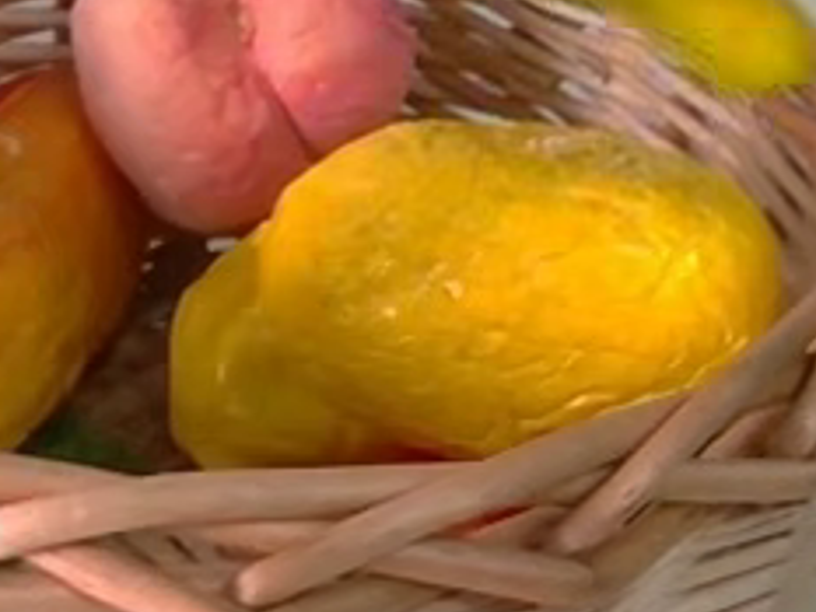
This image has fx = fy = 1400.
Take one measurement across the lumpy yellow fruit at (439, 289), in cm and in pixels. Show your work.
Actual size ≈ 8.8 cm
Edges: (183, 297), (778, 280)
Apparent size = √((778 - 183)² + (297 - 280)²) = 595 px
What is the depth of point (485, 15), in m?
0.270
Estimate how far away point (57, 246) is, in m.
0.256
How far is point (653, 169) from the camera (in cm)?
19.3
